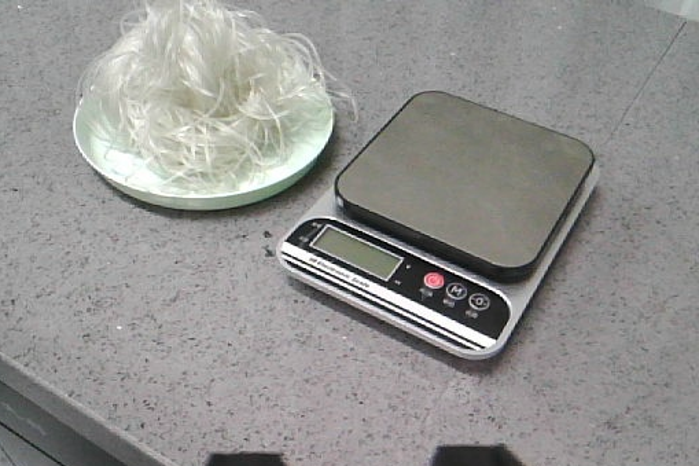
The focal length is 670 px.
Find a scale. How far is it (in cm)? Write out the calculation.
Location: (437, 234)
Opposite edges: (349, 165), (548, 264)
Size in pixels = sqrt((548 - 349)**2 + (264 - 165)**2) = 222 px
Physical size ~ 14.0 cm
Depth = focal length * physical size / size in pixels = 670 * 14.0 / 222 = 42.3 cm
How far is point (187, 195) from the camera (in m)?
0.448
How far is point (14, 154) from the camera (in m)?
0.485
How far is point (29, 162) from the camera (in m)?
0.480
